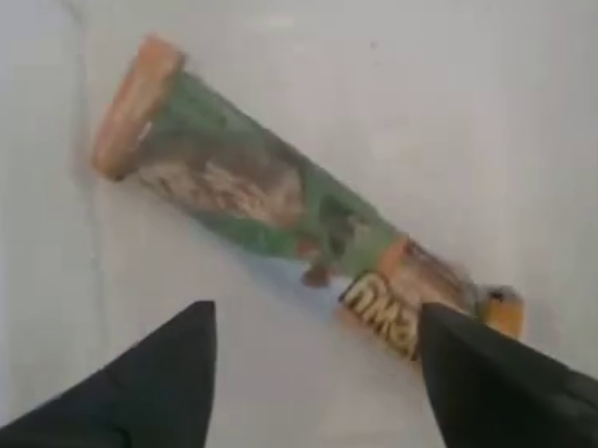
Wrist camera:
Input: What forward advance puts the fingertips level with the green-brown bar seen at (284, 203)? (in centimetres) Answer in a sentence.
Output: Measured along the approach axis, the fingertips are short of the green-brown bar seen at (284, 203) by 4.1 centimetres.
Input: What lateral offset do the fingertips have to make up to be aligned with the green-brown bar seen at (284, 203)? (in centimetres) Answer in a sentence.
Output: To be in line with the green-brown bar seen at (284, 203), the fingertips should slide 0.6 centimetres left.
Input: The green-brown bar seen at (284, 203): how far above or below the gripper axis, as the wrist camera sees it? (in centimetres) Answer in a sentence.
Output: In the wrist camera image, the vertical offset of the green-brown bar seen at (284, 203) from the gripper's pointing line is 1.8 centimetres up.
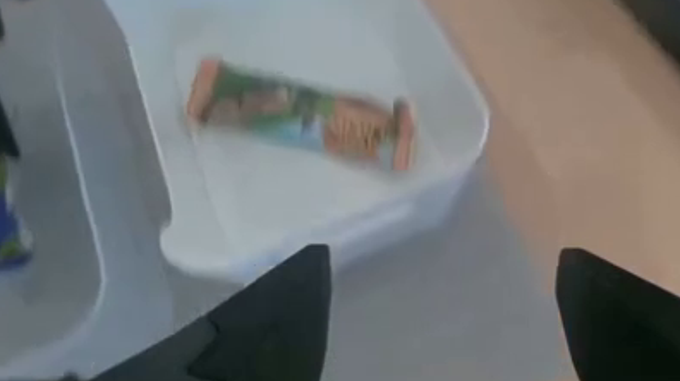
Input: What forward advance puts the fingertips level with the orange-and-green bar seen at (299, 114)? (in centimetres) Answer in a sentence.
Output: Measured along the approach axis, the fingertips are short of the orange-and-green bar seen at (299, 114) by 19.7 centimetres.
Input: What lateral offset do the fingertips have to make up to be aligned with the orange-and-green bar seen at (299, 114)? (in centimetres) Answer in a sentence.
Output: To be in line with the orange-and-green bar seen at (299, 114), the fingertips should slide 6.1 centimetres left.
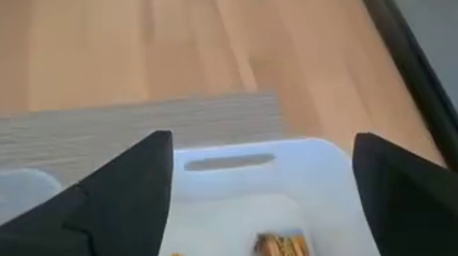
Input: What forward advance puts the fingertips level with the white tub seen at (327, 177)? (in centimetres) Answer in a sentence.
Output: Measured along the approach axis, the fingertips are short of the white tub seen at (327, 177) by 13.3 centimetres.
Input: What lateral offset do the fingertips have to make up to be aligned with the white tub seen at (327, 177)? (in centimetres) Answer in a sentence.
Output: To be in line with the white tub seen at (327, 177), the fingertips should slide 5.4 centimetres right.
